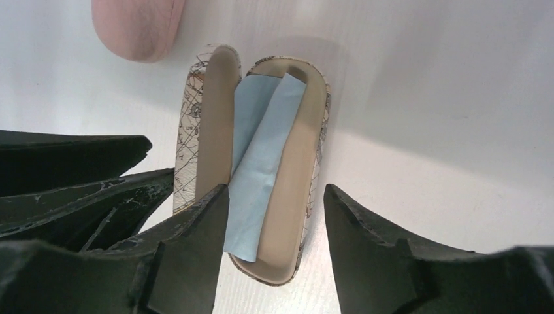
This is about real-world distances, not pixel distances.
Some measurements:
the spot at pixel (466, 72) / the spot at pixel (277, 109) distance: 4.3 inches.
camera range to the spot at pixel (283, 113): 7.2 inches.
more distant of the spot at pixel (345, 262) / the spot at pixel (277, 109): The spot at pixel (277, 109).
the spot at pixel (466, 72) depth value: 6.0 inches.
deeper object, the spot at pixel (262, 275) vs the spot at pixel (405, 118): The spot at pixel (262, 275).
range to the spot at pixel (438, 119): 6.4 inches.
range the spot at pixel (345, 262) to the spot at pixel (438, 119): 4.3 inches.
